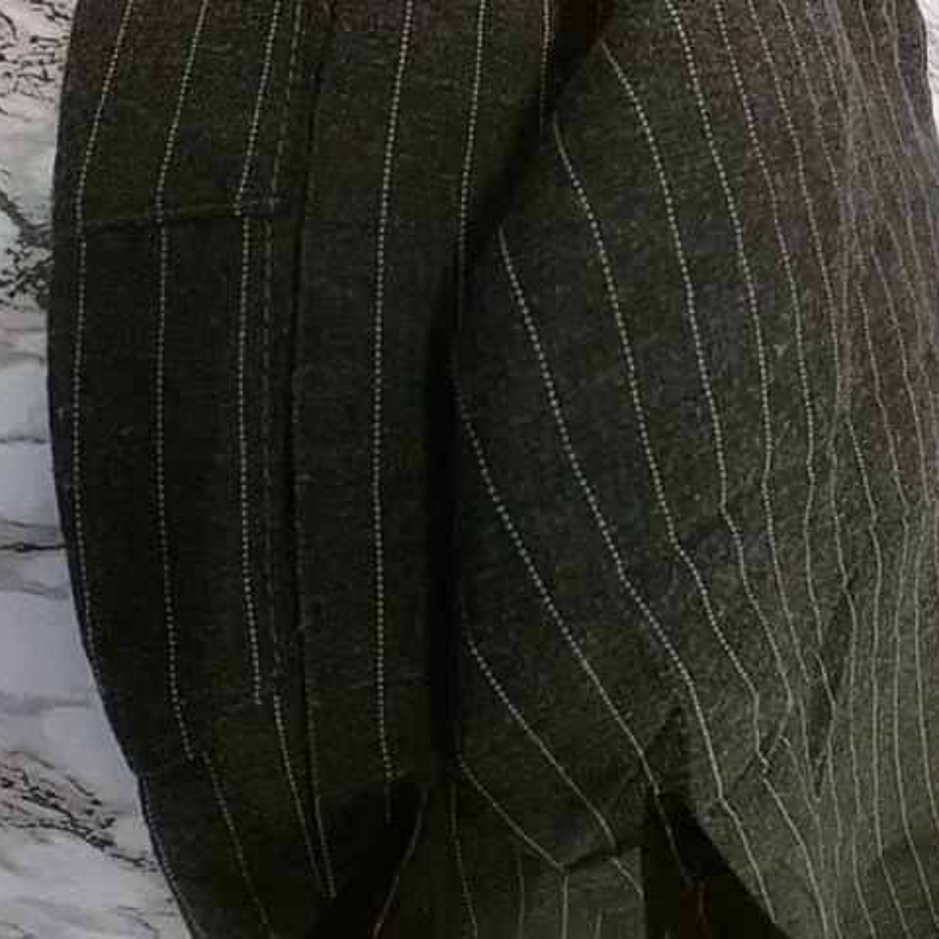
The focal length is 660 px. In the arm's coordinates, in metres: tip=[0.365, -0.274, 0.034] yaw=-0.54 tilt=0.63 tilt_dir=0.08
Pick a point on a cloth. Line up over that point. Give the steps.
Cloth: pixel (513, 380)
Where the gripper would land: (517, 802)
Gap right in the picture: about -0.001 m
Gap up in the picture: about 0.067 m
Picture right, in the arm's axes = (cos(yaw), sin(yaw)) = (cos(-0.54), sin(-0.54)) = (0.858, -0.514)
Picture up, in the arm's axes = (-sin(yaw), cos(yaw)) = (0.514, 0.858)
Move = gap right * picture right + gap up * picture up = -0.001 * (0.858, -0.514) + 0.067 * (0.514, 0.858) = (0.034, 0.058) m
Goal = tip + move = (0.365, -0.274) + (0.034, 0.058) = (0.399, -0.216) m
Length of the move = sqrt(0.034^2 + 0.058^2) = 0.067 m
Already lined up (within 0.02 m)? 0.067 >= 0.02, so no
